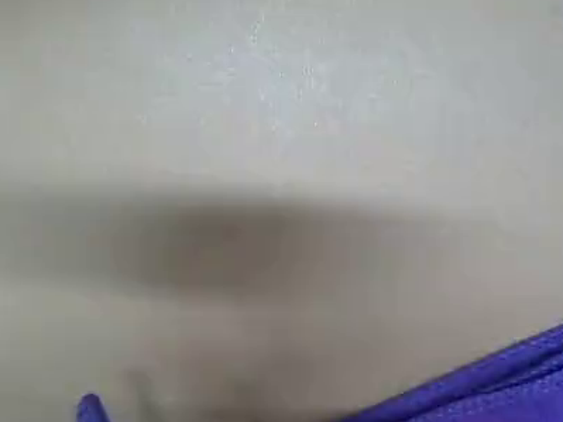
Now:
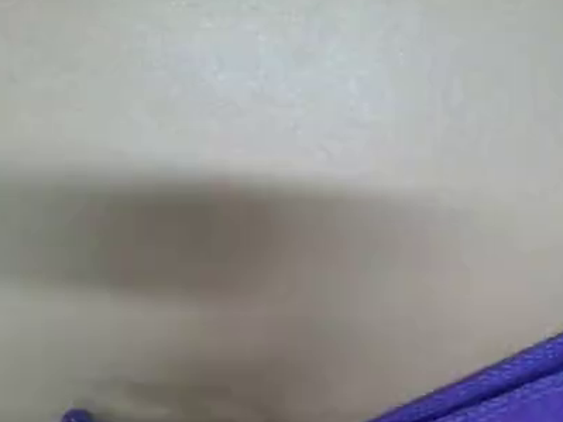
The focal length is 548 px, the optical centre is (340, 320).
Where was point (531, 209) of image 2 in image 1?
[446, 257]
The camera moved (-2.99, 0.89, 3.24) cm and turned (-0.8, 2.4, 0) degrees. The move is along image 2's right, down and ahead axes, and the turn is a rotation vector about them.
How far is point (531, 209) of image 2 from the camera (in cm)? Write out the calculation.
Match in image 1: (446, 257)
Lens distortion: small
Corrected for the turn = (446, 257) rotated by (0.8, -2.4, 0) degrees = (423, 250)
Parallax in x = 423 - 531 = -108 px
Pixels from centre = 423 - 340 = 83 px
Depth = (focal length × move right - pixels from centre × move ahead) / parallax = (548 × (-2.99) - 83 × 3.24) / (-108) = (-1638.52 - 268.92) / (-108) = -1907.44 / (-108) = 17.7 cm
